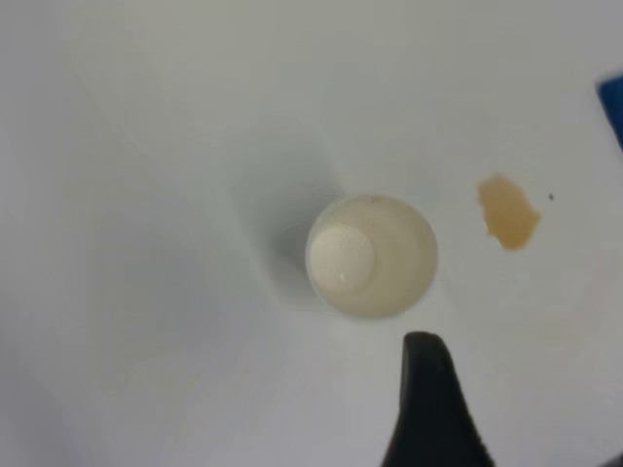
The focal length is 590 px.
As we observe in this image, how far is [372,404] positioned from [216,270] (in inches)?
6.84

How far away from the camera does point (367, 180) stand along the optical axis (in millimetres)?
523

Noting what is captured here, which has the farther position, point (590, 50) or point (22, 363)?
point (590, 50)

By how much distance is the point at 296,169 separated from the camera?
0.513 metres

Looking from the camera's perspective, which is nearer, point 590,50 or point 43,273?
point 43,273

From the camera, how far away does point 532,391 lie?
532 millimetres

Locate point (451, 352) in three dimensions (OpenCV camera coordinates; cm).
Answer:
(11.6, 9.8, 52.4)

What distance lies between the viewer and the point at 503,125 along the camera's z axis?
548 millimetres

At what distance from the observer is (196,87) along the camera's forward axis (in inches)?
19.93

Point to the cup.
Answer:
(372, 256)

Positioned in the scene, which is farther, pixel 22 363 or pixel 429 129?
pixel 429 129

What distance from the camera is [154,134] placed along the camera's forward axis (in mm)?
498

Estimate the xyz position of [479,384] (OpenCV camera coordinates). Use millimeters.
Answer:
(141, 126, 525)

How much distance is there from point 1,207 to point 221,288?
18.3cm

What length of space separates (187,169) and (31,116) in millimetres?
129

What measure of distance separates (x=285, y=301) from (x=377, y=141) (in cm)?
16.2

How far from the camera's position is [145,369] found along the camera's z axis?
482 millimetres

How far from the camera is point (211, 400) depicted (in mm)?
488
